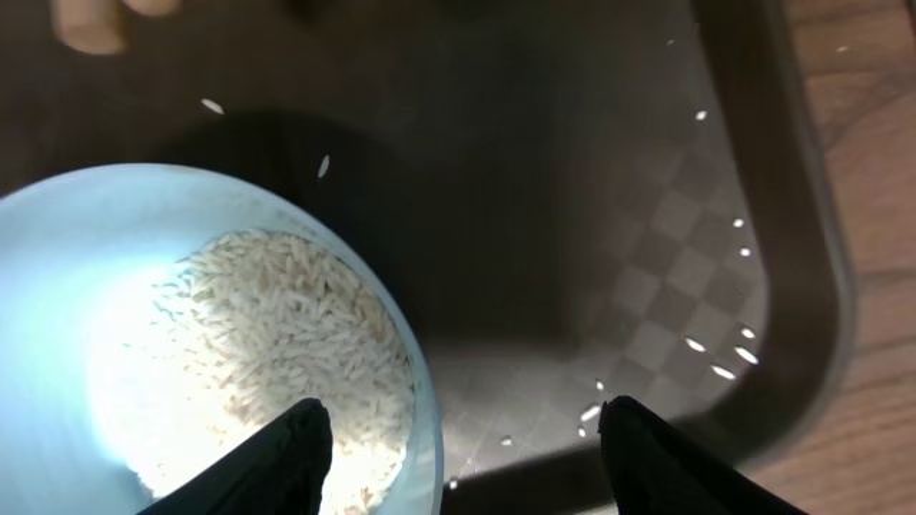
Which way is the brown tray at pixel (536, 193), left or right of the gripper jaws?
right
Still short of the rice at pixel (275, 335) after the jaws advance 6 cm straight ahead? True or false?
False.
How far does the arm still need to advance before the fingertips are even with the brown tray at pixel (536, 193) in centimeters? Number only.
6.0
Where does the rice at pixel (275, 335) sit, left or right, with respect to the gripper?
left
I'd like to know the vertical offset, gripper frame, from my fingers' line to the brown tray at pixel (536, 193). [centimeters]
2.9 up
